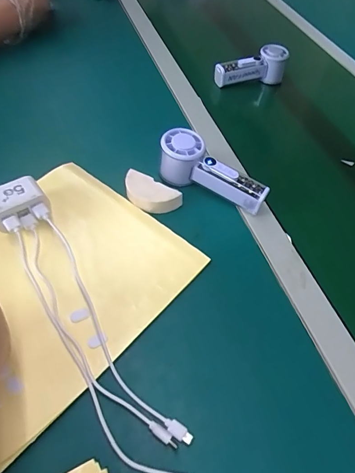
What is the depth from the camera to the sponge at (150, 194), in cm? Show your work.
Edges: (125, 177), (181, 205)
True span across the view ≈ 8.1 cm
Apparent span = √((181 − 125)² + (205 − 177)²) = 63 px
Focal length ≈ 350 px
Distance = focal length × true span ÷ apparent span = 350 × 8.1 ÷ 63 = 45.0 cm
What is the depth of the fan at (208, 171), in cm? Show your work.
Edges: (160, 150), (269, 189)
True span across the view ≈ 15.6 cm
Apparent span = √((269 − 160)² + (189 − 150)²) = 116 px
Distance = focal length × true span ÷ apparent span = 350 × 15.6 ÷ 116 = 47.1 cm
